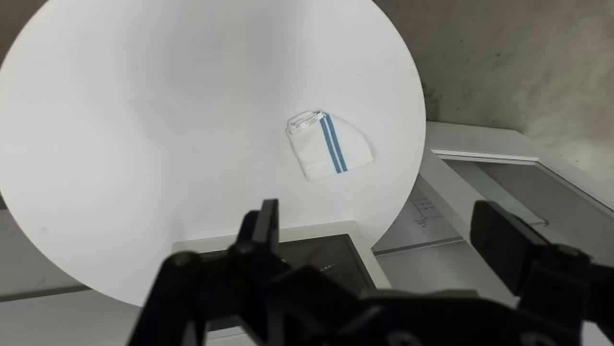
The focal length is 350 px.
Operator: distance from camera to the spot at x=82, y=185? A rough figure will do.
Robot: 72 cm, roughly.
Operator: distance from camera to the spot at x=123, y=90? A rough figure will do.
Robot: 64 cm, roughly.
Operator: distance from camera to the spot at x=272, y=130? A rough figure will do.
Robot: 74 cm, roughly.
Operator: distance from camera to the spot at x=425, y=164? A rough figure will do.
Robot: 130 cm, roughly.
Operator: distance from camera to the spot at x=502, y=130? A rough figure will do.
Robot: 184 cm, roughly.
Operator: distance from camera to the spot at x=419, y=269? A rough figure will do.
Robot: 121 cm, roughly.
